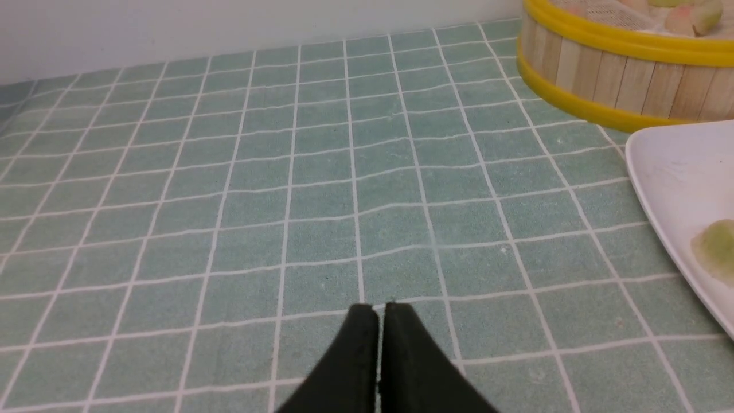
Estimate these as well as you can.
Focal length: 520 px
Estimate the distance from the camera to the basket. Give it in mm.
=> Maybe 364 millimetres.
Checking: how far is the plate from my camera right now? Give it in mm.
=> Looks like 334 millimetres.
